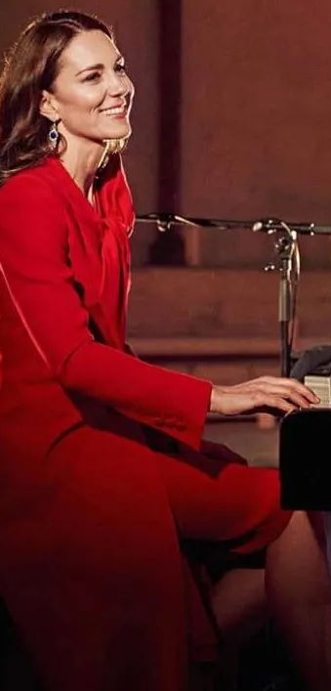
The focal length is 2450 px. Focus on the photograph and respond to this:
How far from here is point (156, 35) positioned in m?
6.54

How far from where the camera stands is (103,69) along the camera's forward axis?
4.01m

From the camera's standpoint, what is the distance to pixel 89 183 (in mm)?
4030

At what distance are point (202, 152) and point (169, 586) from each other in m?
3.23

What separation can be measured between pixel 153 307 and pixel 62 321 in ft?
10.4

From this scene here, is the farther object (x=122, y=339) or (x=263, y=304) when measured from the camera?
(x=263, y=304)

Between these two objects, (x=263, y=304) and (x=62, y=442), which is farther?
(x=263, y=304)

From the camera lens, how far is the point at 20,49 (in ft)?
12.8

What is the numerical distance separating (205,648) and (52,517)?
0.36 metres

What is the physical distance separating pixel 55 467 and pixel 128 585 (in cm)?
21

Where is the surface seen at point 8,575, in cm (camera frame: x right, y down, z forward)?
(-24, 35, 372)

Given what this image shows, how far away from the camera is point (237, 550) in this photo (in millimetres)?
3865

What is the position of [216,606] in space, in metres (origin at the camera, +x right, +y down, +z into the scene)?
(0.08, 0.42, 3.93)

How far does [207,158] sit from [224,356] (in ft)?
1.80

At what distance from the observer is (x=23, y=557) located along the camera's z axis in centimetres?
370

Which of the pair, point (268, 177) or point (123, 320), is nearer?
point (123, 320)

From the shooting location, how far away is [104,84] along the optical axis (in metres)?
4.04

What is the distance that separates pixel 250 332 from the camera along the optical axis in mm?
6855

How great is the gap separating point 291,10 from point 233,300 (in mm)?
840

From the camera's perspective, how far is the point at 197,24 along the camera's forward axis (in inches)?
263

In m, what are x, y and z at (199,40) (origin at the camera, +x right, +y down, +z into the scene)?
(0.09, -0.83, 6.71)
